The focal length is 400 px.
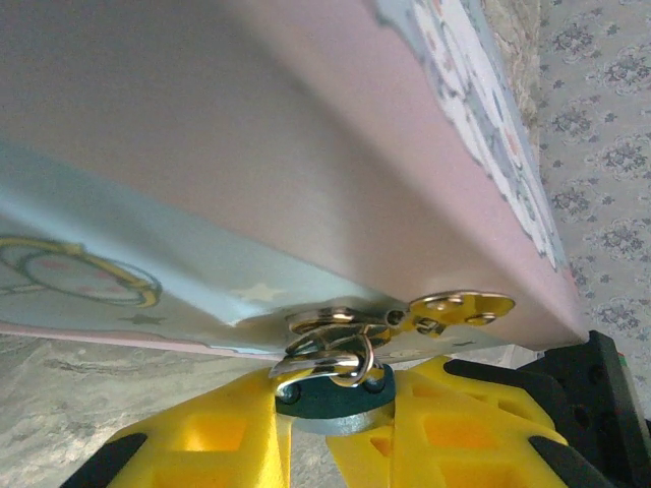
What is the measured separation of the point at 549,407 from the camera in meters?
0.112

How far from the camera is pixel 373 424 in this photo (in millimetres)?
82

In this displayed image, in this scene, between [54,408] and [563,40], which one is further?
[563,40]

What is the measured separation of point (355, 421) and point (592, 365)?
0.077 m

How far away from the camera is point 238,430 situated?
0.070 metres

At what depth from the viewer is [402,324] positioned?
8.8 centimetres

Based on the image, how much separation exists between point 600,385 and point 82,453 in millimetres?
148

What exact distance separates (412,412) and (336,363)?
0.017 m

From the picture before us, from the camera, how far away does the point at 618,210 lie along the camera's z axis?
1.744 feet

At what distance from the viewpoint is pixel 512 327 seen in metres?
0.095

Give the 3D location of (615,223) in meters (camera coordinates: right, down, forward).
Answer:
(0.396, -0.028, 0.535)

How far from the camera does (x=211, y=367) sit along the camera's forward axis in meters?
0.149

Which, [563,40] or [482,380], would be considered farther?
[563,40]

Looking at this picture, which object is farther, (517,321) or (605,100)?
(605,100)

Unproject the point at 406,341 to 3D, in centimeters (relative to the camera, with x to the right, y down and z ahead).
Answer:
(2.0, 2.4, 9.8)

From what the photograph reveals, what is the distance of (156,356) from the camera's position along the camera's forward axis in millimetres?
132
